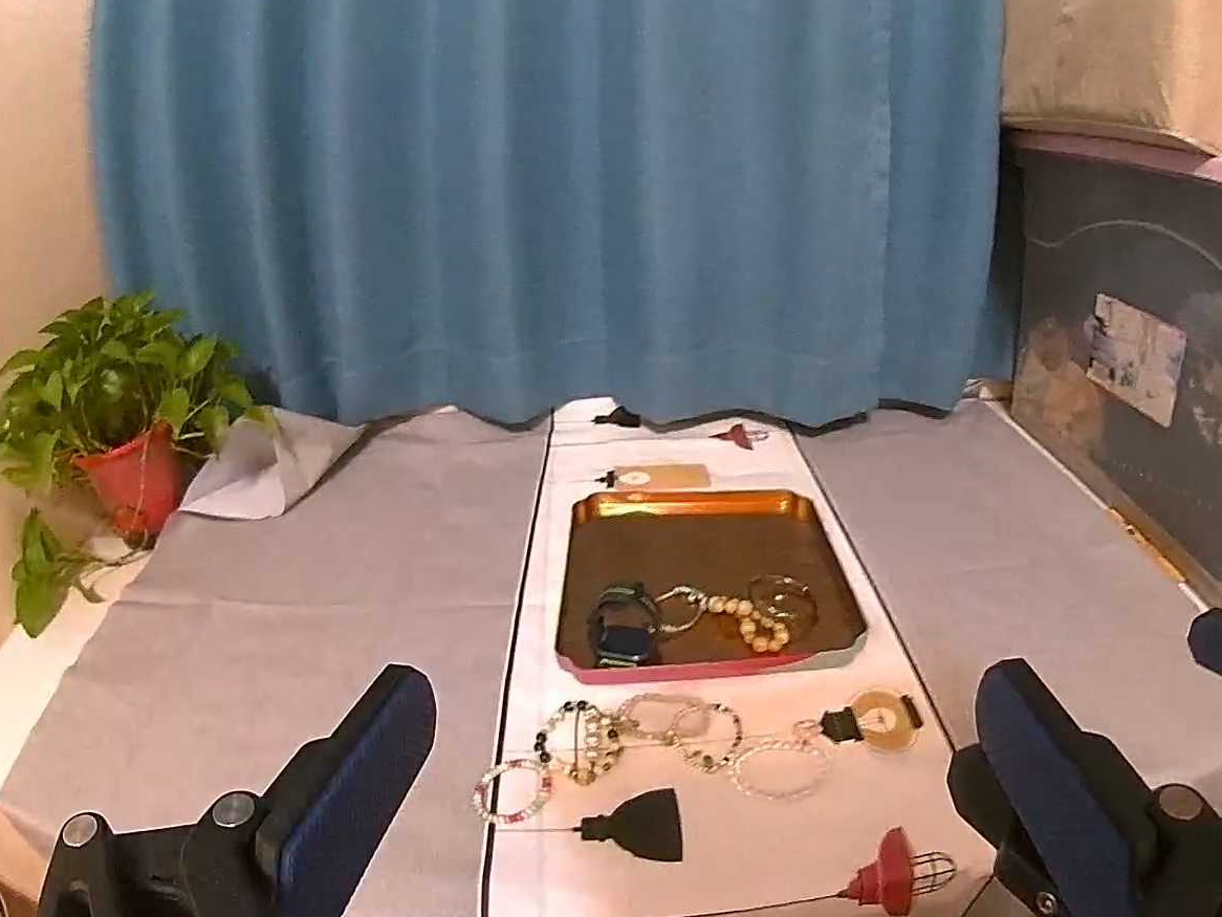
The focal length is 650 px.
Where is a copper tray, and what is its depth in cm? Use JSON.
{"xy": [711, 542], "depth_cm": 65.6}
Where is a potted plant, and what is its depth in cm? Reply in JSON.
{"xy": [152, 423], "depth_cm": 55.5}
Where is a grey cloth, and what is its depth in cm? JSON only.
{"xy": [251, 631], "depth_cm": 50.0}
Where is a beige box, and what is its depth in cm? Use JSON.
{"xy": [1177, 45], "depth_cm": 36.4}
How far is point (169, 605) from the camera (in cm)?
51.4
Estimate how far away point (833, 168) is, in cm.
68.4
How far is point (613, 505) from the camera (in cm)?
69.9
